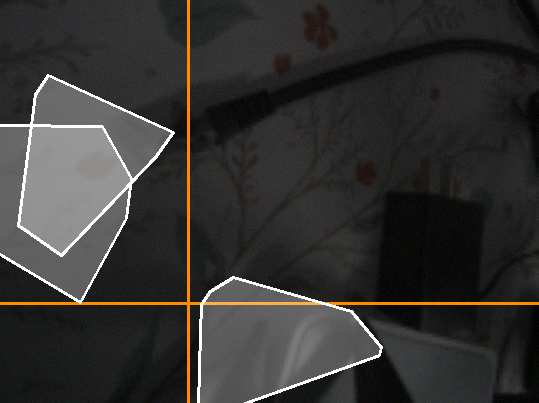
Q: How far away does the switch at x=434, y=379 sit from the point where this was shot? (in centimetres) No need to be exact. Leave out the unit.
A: 11
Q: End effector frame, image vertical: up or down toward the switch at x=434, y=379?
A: down
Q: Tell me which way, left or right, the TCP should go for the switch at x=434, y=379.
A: right
